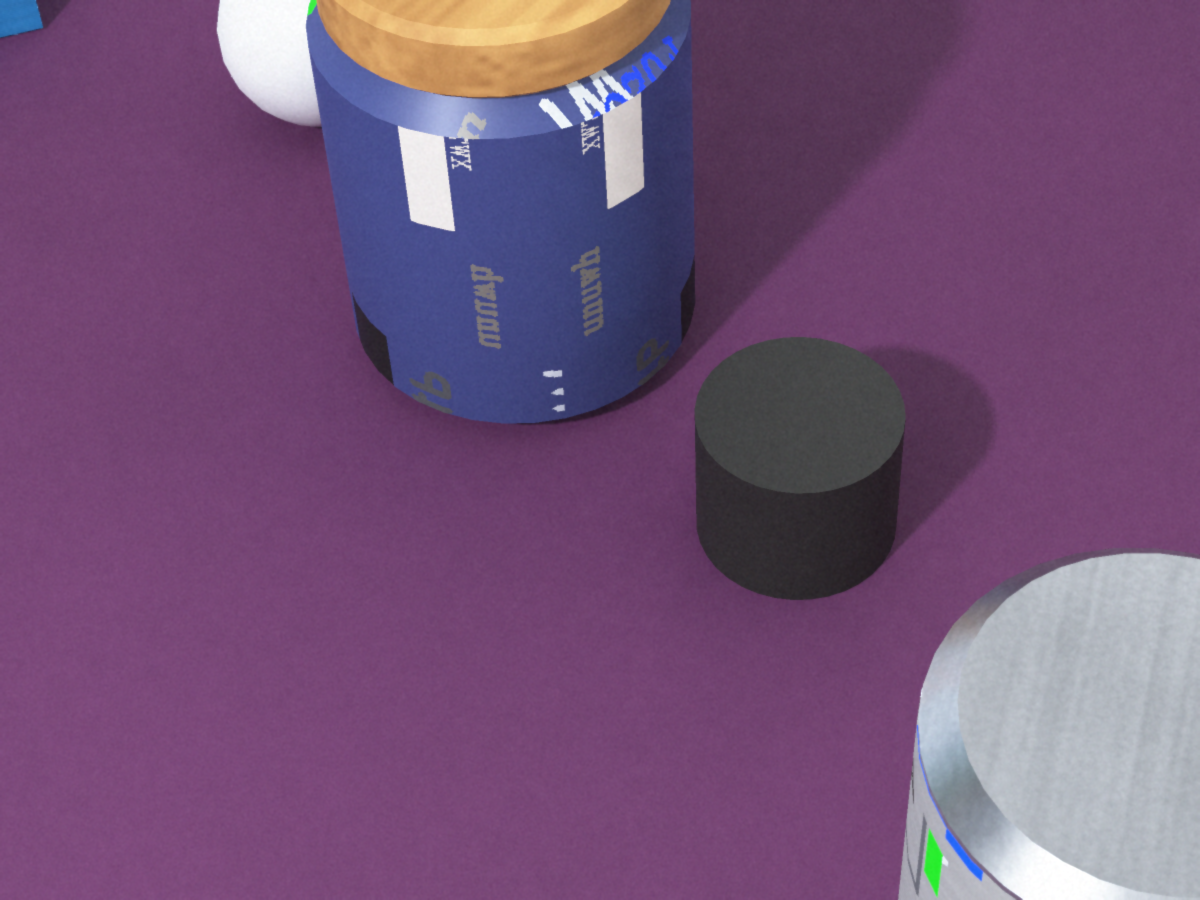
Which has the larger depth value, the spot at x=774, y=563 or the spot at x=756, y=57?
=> the spot at x=756, y=57
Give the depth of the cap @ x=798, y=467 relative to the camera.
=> ~416 mm
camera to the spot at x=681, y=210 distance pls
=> ~446 mm
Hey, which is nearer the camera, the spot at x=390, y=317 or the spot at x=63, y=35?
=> the spot at x=390, y=317
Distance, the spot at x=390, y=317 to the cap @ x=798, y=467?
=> ~87 mm
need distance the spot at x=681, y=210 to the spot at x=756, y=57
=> ~104 mm
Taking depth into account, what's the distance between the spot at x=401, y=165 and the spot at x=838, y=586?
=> ~111 mm
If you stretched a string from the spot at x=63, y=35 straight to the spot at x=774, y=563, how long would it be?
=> ~233 mm
